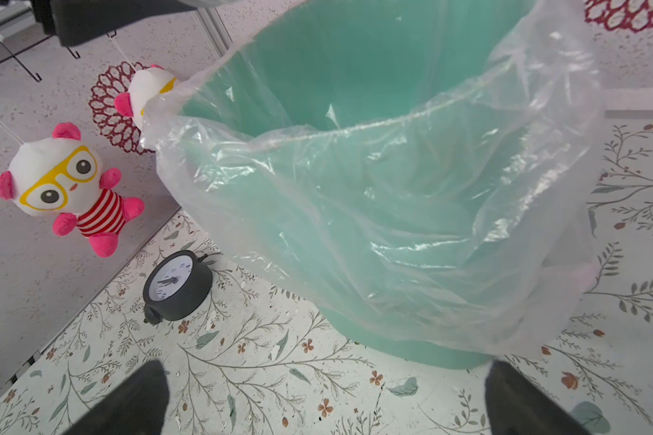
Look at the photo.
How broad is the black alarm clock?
Roughly 9.7 centimeters.
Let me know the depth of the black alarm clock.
Roughly 45.1 centimeters.
